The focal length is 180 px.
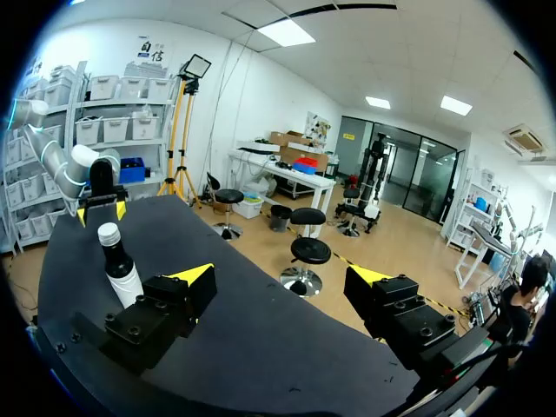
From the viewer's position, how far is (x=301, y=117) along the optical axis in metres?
3.810

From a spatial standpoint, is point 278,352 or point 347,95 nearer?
point 278,352

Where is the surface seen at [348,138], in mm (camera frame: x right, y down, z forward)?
(2114, -2110, 5279)

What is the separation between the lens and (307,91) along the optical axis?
362.6 cm

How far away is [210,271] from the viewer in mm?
112

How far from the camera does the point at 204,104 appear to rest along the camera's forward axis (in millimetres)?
2115

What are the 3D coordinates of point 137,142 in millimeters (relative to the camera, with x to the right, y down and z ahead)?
(-1409, -615, 1296)

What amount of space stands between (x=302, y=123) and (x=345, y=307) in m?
3.810

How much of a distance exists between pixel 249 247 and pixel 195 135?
169.6cm

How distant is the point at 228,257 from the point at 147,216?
407mm

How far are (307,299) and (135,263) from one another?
1.314m

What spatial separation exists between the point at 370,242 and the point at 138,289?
2755 mm

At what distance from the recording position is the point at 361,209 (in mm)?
2591

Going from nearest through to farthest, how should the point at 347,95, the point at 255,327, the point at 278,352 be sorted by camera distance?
the point at 278,352
the point at 255,327
the point at 347,95

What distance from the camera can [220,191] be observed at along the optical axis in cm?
187.8

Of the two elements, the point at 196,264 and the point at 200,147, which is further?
the point at 200,147

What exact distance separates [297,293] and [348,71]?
3.481 metres

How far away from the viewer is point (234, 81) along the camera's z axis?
7.492 ft

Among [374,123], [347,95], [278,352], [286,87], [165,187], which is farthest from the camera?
[374,123]

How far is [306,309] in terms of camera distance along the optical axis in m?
0.376

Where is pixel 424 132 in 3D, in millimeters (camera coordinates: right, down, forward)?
(4213, -2150, 3890)

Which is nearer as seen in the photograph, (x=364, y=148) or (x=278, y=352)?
(x=278, y=352)

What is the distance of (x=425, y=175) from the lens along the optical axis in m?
4.140
